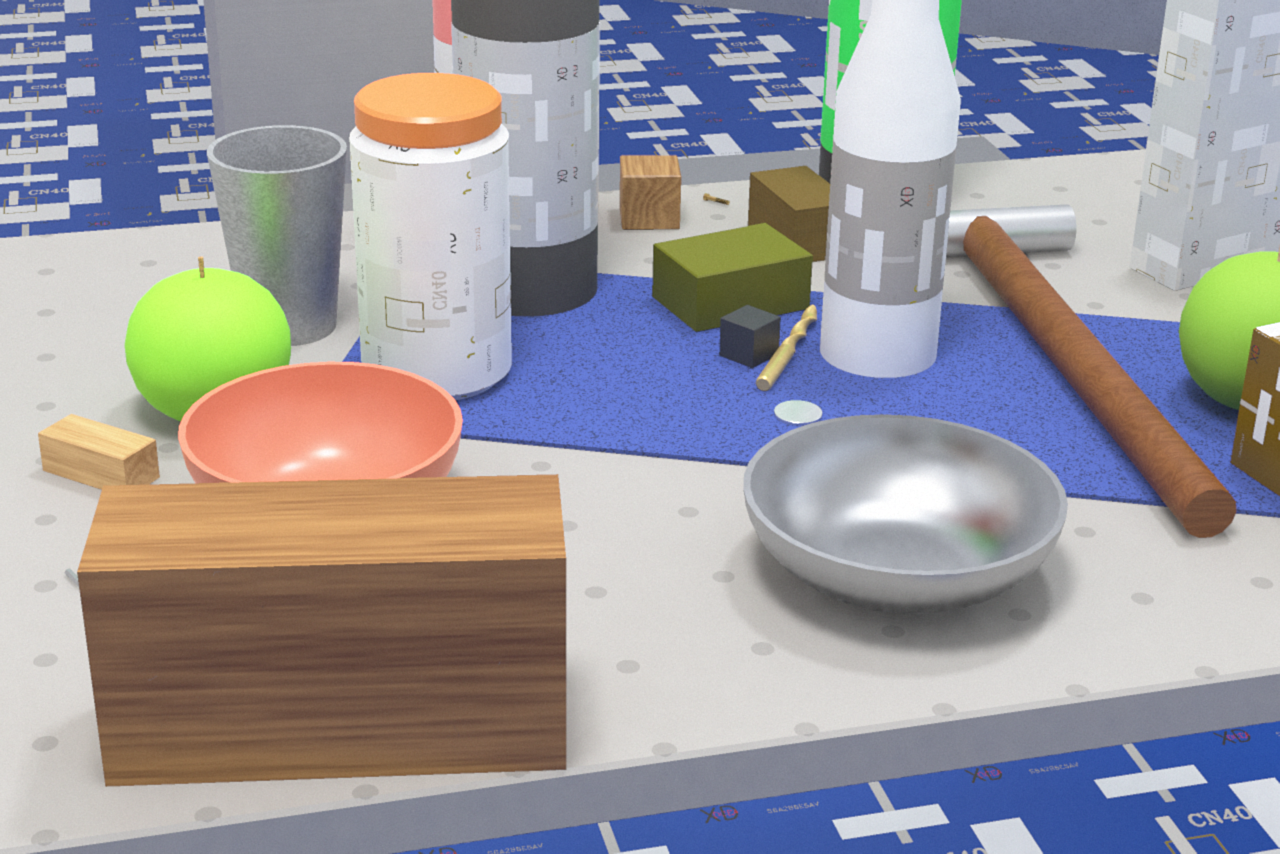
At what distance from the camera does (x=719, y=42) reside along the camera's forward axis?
4078 mm

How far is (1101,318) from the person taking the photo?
1.096m

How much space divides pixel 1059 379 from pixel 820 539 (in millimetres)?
211

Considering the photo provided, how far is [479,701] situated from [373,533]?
7.2cm

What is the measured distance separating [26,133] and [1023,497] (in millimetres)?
2987

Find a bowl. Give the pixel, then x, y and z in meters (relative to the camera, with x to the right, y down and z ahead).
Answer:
(903, 511), at (0.117, 0.037, 0.903)

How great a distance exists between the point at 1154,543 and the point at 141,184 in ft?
8.853

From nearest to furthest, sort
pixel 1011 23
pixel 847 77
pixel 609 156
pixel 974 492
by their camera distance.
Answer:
pixel 974 492 → pixel 847 77 → pixel 609 156 → pixel 1011 23

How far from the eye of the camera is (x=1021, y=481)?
88.3 centimetres

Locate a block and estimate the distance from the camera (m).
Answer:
(792,206), 1.149 m

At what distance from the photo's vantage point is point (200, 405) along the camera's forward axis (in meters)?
0.898

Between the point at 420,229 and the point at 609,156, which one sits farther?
the point at 609,156

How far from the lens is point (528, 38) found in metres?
1.015

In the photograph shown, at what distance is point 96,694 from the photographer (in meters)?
0.714

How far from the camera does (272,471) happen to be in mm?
923

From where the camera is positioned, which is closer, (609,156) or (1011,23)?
(609,156)

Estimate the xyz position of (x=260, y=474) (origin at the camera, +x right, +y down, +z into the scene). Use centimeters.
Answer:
(-17.1, 2.1, 91.8)

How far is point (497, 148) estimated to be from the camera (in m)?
0.951

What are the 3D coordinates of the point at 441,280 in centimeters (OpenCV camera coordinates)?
(-9.3, -6.9, 96.1)
